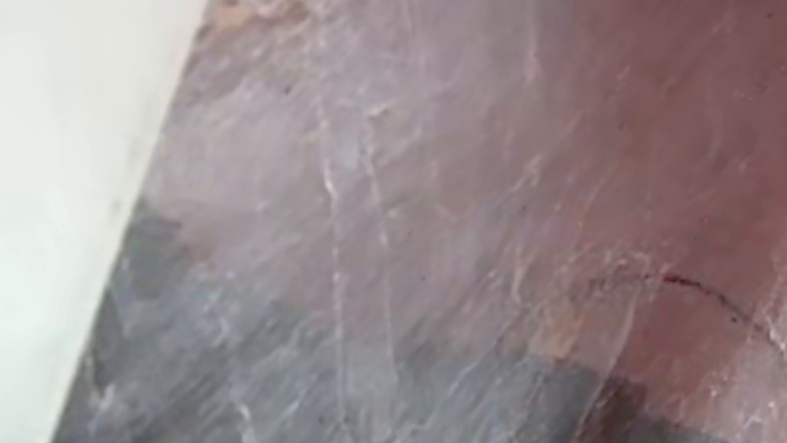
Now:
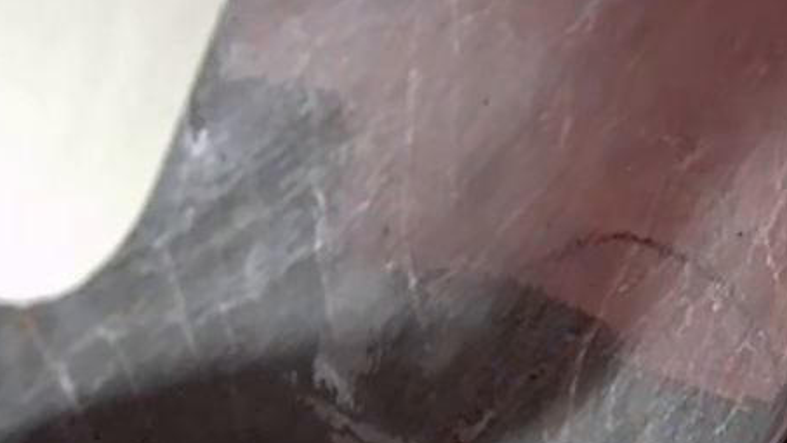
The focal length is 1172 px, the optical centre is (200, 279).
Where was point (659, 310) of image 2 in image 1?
[645, 414]
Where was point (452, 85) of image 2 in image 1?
[383, 275]
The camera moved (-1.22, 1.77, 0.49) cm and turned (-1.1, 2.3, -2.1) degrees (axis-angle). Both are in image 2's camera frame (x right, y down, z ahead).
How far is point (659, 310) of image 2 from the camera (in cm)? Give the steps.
In image 1: (645, 414)
Lens distortion: small, but non-square pixels can throw off triangulation
Depth by eye ≈ 23.2 cm
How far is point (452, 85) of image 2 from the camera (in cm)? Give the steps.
In image 1: (383, 275)
Lens distortion: small, but non-square pixels can throw off triangulation
Depth by eye ≈ 12.9 cm
